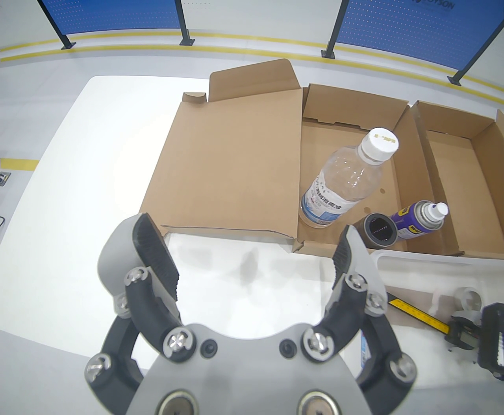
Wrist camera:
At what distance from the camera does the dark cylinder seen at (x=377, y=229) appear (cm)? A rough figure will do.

27cm

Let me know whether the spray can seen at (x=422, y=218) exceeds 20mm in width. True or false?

true

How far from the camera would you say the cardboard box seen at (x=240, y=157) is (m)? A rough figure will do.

0.33m

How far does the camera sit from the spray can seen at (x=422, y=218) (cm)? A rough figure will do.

23cm

